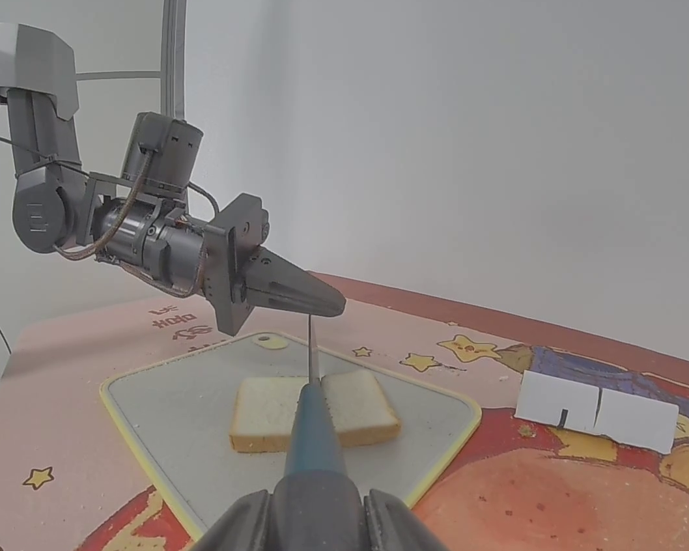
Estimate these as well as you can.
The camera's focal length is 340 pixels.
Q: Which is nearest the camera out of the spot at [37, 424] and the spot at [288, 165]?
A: spot at [37, 424]
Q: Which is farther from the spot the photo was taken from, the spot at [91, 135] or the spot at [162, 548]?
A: spot at [91, 135]
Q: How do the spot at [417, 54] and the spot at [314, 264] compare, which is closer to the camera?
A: spot at [417, 54]
